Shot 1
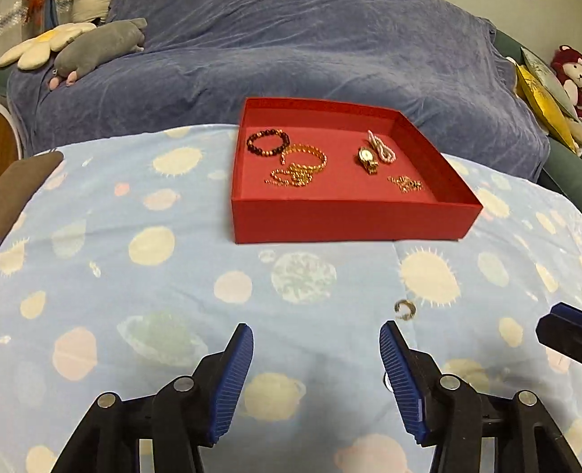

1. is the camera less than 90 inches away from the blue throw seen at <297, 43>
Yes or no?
yes
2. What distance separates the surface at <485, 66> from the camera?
37.6 inches
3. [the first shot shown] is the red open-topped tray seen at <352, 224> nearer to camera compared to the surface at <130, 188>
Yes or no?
yes
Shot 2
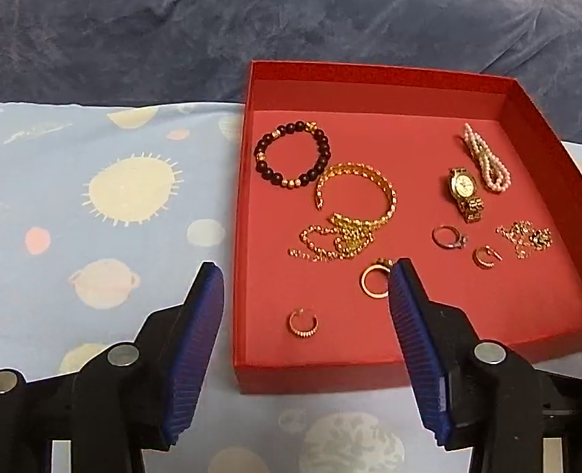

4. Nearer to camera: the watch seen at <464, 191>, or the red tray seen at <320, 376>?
the red tray
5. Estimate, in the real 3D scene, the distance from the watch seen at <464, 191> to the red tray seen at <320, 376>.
7.1 inches
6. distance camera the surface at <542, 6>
25.2 inches
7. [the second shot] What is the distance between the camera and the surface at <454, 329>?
3.5 inches
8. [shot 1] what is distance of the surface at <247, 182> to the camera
11.7 inches
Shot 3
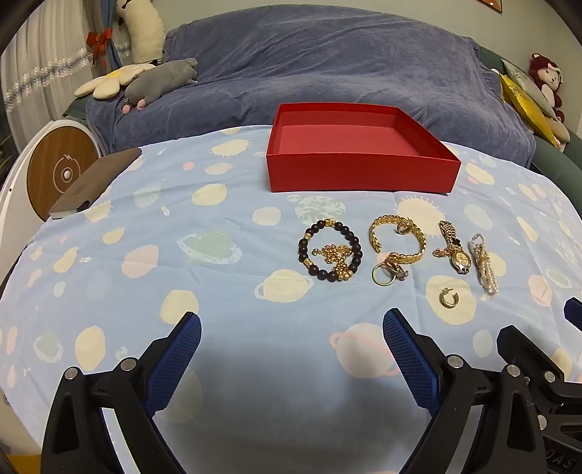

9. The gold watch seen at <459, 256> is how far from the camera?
7.4 inches
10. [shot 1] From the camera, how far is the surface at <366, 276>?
8.9 inches
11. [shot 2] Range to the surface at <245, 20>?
25.9 inches
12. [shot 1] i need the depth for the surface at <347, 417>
5.7 inches
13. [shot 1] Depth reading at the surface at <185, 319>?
7.2 inches
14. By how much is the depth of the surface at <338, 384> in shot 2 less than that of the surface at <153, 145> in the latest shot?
9.5 inches
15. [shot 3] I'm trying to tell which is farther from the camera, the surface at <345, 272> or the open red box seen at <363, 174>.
the open red box seen at <363, 174>
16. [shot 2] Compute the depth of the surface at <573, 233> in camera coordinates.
10.4 inches
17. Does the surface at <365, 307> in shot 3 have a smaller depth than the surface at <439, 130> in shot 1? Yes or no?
yes
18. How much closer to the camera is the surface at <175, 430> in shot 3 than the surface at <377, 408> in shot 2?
4.2 inches
